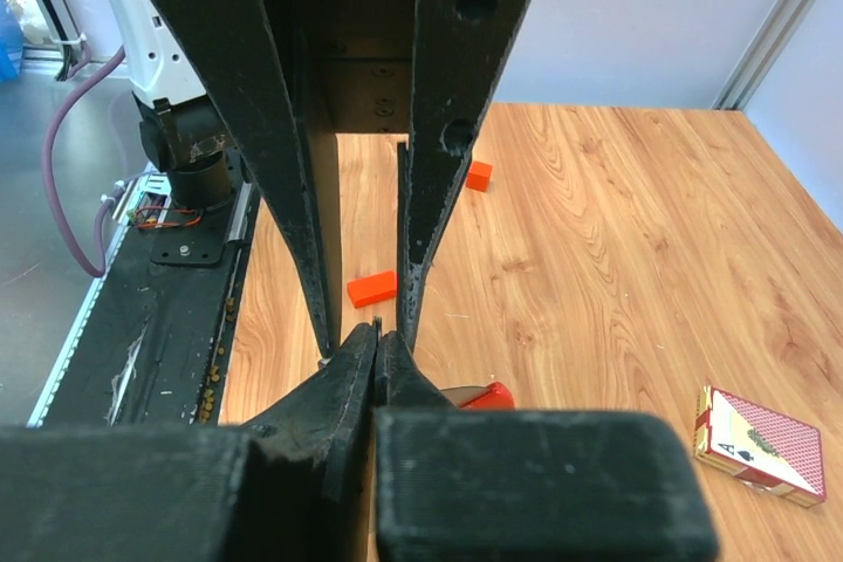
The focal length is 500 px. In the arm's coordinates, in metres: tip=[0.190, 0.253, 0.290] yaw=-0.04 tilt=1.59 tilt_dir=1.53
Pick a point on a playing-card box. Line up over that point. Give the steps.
Playing-card box: pixel (760, 445)
Where the gripper would land: (353, 555)
Error right in the image ≈ 0.328 m
Error up in the image ≈ 0.080 m
Image right, in the arm's axes = (cos(yaw), sin(yaw)) = (cos(-0.04), sin(-0.04)) = (0.999, -0.040)
Image up, in the arm's axes = (-sin(yaw), cos(yaw)) = (0.040, 0.999)
Move = error right · image right + error up · image up = 0.328 · (0.999, -0.040) + 0.080 · (0.040, 0.999) = (0.331, 0.067) m
New position = tip + move = (0.190, 0.253) + (0.331, 0.067) = (0.521, 0.320) m
Length of the move = √(0.331² + 0.067²) = 0.338 m
Already lined up (within 0.02 m)? 0.338 ≥ 0.02, so no
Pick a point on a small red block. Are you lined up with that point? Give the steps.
Small red block: pixel (371, 289)
Where the gripper would land: (353, 555)
Error right in the image ≈ 0.004 m
Error up in the image ≈ 0.232 m
Image right, in the arm's axes = (cos(yaw), sin(yaw)) = (cos(-0.04), sin(-0.04)) = (0.999, -0.040)
Image up, in the arm's axes = (-sin(yaw), cos(yaw)) = (0.040, 0.999)
Move = error right · image right + error up · image up = 0.004 · (0.999, -0.040) + 0.232 · (0.040, 0.999) = (0.013, 0.232) m
New position = tip + move = (0.190, 0.253) + (0.013, 0.232) = (0.203, 0.485) m
Length of the move = √(0.013² + 0.232²) = 0.232 m
Lined up (within 0.02 m)? 0.232 ≥ 0.02, so no
